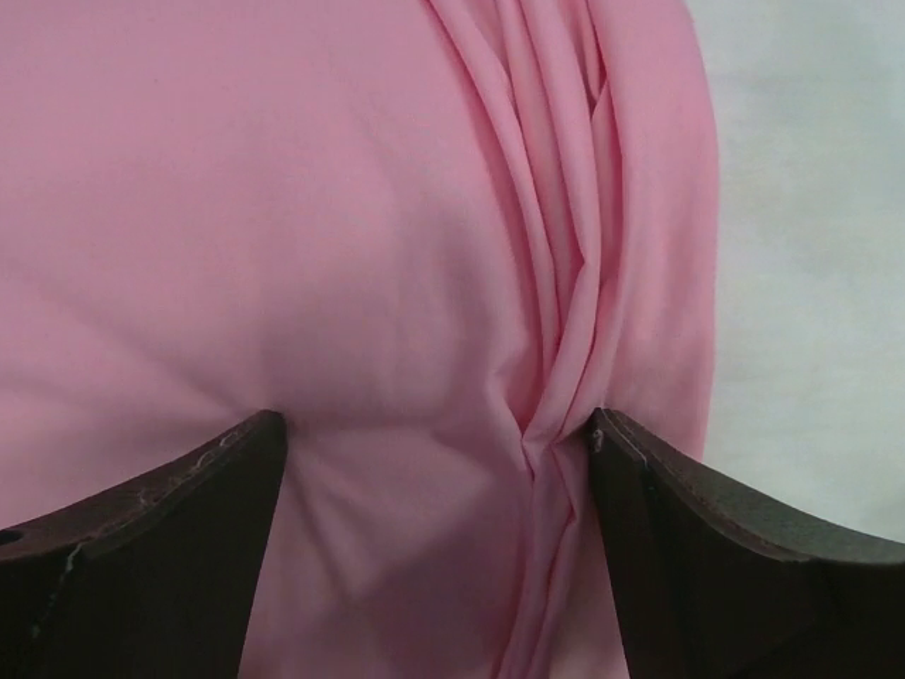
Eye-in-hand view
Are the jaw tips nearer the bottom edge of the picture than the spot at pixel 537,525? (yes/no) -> no
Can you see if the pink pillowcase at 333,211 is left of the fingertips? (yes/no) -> yes
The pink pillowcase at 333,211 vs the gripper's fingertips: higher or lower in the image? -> higher
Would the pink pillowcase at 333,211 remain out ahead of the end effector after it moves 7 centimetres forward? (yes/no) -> no
